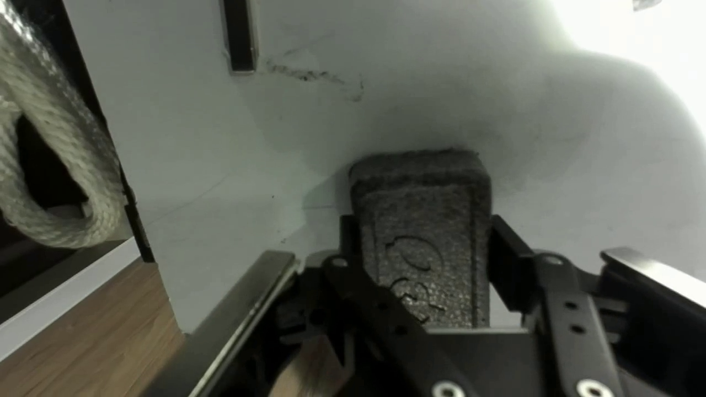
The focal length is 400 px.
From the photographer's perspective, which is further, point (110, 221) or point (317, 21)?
point (110, 221)

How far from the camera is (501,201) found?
16.8 centimetres

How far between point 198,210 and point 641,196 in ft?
0.621

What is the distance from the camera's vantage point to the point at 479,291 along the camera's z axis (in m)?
0.151

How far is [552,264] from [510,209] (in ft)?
0.182

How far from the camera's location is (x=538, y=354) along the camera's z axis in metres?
0.089

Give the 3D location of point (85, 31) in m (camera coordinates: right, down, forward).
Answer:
(-0.111, -0.070, 0.169)

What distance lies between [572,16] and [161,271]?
0.699ft

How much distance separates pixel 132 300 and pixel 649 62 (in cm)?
94.3

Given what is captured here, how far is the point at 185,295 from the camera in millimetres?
211

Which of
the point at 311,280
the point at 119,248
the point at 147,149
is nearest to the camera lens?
the point at 311,280

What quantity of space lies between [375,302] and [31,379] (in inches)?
31.46

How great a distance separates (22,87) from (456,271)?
20.0 centimetres

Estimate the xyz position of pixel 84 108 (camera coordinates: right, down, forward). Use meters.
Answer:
(-0.136, -0.046, 0.206)

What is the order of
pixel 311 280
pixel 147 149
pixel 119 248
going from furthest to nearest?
1. pixel 119 248
2. pixel 147 149
3. pixel 311 280

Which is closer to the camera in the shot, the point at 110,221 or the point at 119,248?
the point at 110,221

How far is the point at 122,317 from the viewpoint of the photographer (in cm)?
78.8

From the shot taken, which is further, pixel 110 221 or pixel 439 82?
pixel 110 221

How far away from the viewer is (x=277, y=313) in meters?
0.111

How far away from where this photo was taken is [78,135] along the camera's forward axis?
19.9 cm

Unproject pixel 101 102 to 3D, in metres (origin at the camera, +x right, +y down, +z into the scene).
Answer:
(-0.111, -0.043, 0.180)

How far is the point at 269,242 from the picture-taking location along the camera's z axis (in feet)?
0.628

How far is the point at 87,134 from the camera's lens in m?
0.204
